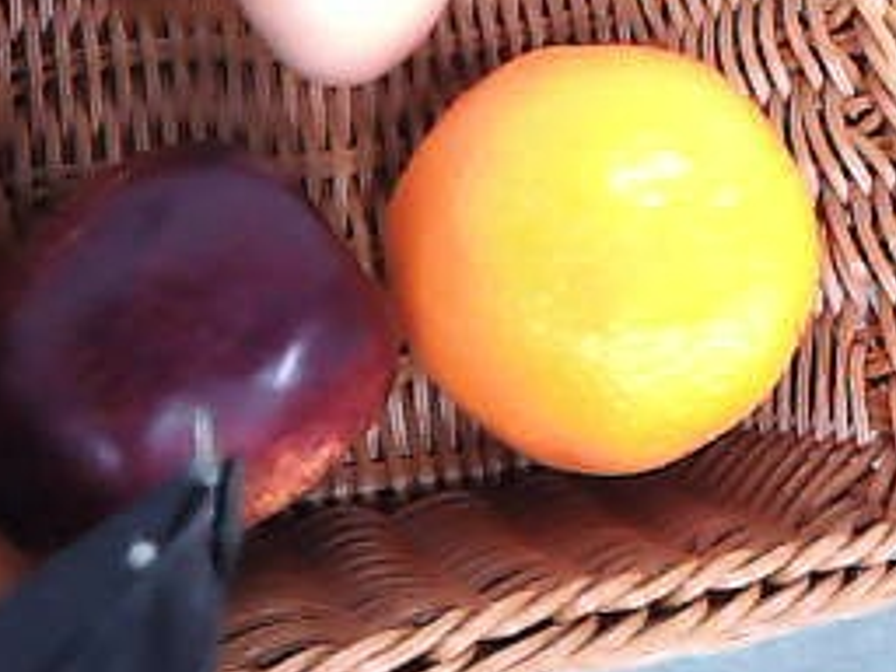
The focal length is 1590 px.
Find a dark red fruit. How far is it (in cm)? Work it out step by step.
Position in the image: (187, 288)
Endpoints: (6, 523), (316, 214)
Size in pixels = √((316 − 6)² + (523 − 214)²) = 438 px
Real size ≈ 6.5 cm
Depth = focal length × real size ÷ size in pixels = 1590 × 6.5 ÷ 438 = 23.6 cm
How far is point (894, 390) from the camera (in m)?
0.295
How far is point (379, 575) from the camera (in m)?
0.263
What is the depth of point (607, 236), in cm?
26.3
